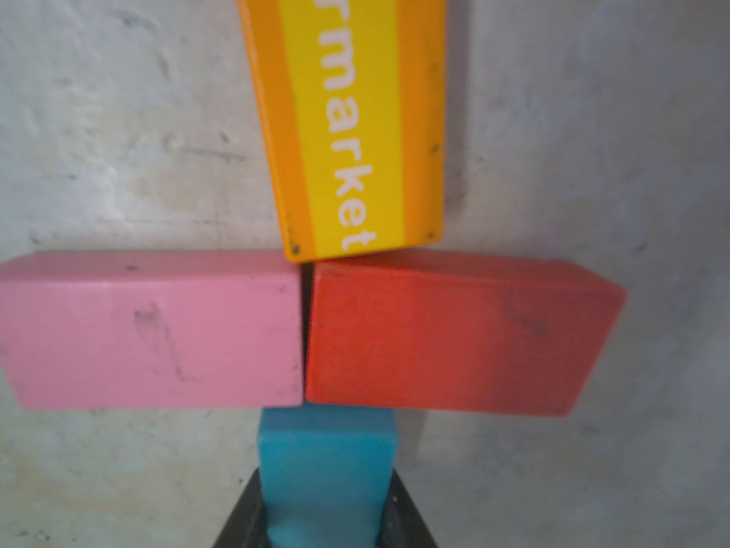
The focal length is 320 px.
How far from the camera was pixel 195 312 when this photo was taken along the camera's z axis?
0.058m

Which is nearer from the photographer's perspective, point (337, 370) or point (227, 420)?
point (337, 370)

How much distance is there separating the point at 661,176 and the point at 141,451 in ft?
0.468

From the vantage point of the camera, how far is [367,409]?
7.3 centimetres

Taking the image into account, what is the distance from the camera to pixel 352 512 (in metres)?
0.076

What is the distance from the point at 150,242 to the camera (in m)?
0.065

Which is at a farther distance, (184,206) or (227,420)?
(227,420)

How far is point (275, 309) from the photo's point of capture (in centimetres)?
6.0

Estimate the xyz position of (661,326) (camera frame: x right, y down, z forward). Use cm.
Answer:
(7.3, 1.2, 9.0)

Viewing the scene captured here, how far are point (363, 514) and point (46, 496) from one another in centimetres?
10.0

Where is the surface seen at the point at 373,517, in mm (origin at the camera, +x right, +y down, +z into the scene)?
(2, 55, 78)

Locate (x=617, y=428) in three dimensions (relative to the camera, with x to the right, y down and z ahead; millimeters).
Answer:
(73, 42, 103)

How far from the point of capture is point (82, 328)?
0.056m

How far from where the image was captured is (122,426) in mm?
82

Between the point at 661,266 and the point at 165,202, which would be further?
the point at 661,266

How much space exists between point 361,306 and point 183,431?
6.6 cm

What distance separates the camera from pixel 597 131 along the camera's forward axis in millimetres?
70

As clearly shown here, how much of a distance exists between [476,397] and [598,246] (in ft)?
0.138

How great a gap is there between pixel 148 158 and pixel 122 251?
20mm

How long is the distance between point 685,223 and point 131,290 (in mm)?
116

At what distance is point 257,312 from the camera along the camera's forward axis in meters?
0.060
